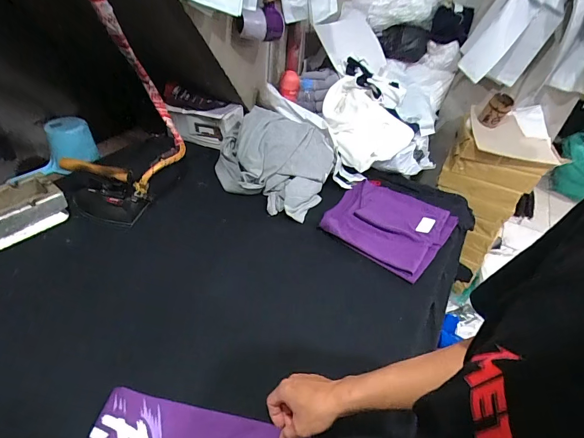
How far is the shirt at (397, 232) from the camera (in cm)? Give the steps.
Edges: (343, 194), (437, 252)
True span ≈ 29.3 cm
Apparent span = √((437 − 343)² + (252 − 194)²) = 110 px
Focal length ≈ 360 px
Distance = focal length × true span / apparent span = 360 × 29.3 / 110 = 95.9 cm
